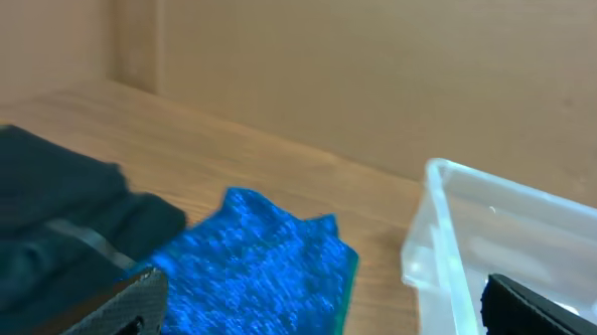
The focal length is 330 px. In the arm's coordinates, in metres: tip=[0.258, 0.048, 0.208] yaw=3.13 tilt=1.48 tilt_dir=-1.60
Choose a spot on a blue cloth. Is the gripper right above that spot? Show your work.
Blue cloth: pixel (252, 271)
Where the gripper would land: below the image
Error right in the image ~ -0.022 m
Error up in the image ~ 0.138 m
Image right, in the arm's axes = (cos(yaw), sin(yaw)) = (cos(3.13), sin(3.13)) = (-1.000, 0.012)
Image up, in the arm's axes = (-sin(yaw), cos(yaw)) = (-0.012, -1.000)
Move = error right * image right + error up * image up = -0.022 * (-1.000, 0.012) + 0.138 * (-0.012, -1.000) = (0.020, -0.138) m
Goal = tip + move = (0.258, 0.048) + (0.020, -0.138) = (0.278, -0.090) m
Length of the move = sqrt(0.020**2 + (-0.138)**2) = 0.139 m
Lined up (within 0.02 m)? 0.139 >= 0.02, so no
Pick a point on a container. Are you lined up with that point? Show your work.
Container: pixel (442, 239)
Where the gripper would land: below the image
Error right in the image ~ 0.127 m
Error up in the image ~ 0.143 m
Image right, in the arm's axes = (cos(yaw), sin(yaw)) = (cos(3.13), sin(3.13)) = (-1.000, 0.012)
Image up, in the arm's axes = (-sin(yaw), cos(yaw)) = (-0.012, -1.000)
Move = error right * image right + error up * image up = 0.127 * (-1.000, 0.012) + 0.143 * (-0.012, -1.000) = (-0.129, -0.141) m
Goal = tip + move = (0.258, 0.048) + (-0.129, -0.141) = (0.129, -0.093) m
Length of the move = sqrt((-0.129)**2 + (-0.141)**2) = 0.191 m
Lined up (within 0.02 m)? 0.191 >= 0.02, so no
